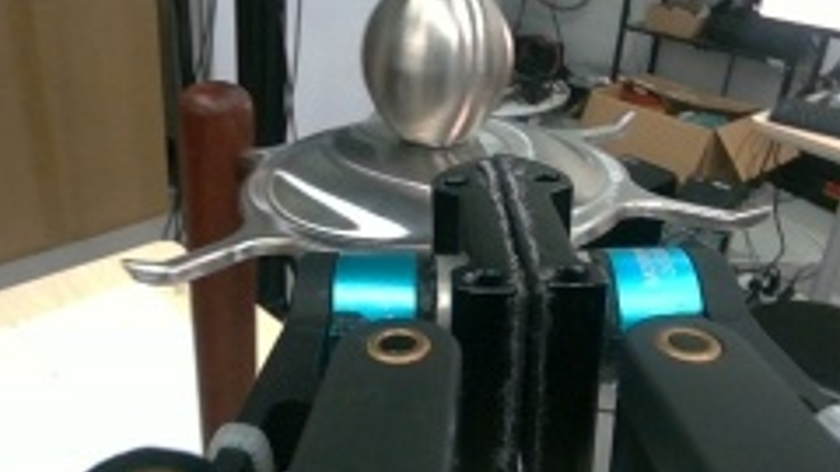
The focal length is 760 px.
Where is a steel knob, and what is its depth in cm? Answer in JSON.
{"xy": [435, 33], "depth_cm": 14.4}
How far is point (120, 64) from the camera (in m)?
2.110
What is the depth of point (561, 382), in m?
0.083
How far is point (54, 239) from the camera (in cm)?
214.2
